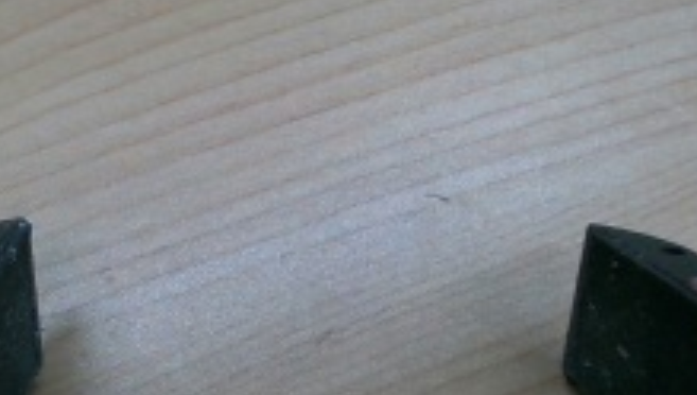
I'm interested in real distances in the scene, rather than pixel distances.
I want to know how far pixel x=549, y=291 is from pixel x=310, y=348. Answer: 40 mm.
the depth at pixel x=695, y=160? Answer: 136 mm.
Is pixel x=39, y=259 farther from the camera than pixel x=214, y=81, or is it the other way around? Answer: Pixel x=214, y=81.
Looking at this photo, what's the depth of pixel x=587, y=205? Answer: 128 mm.
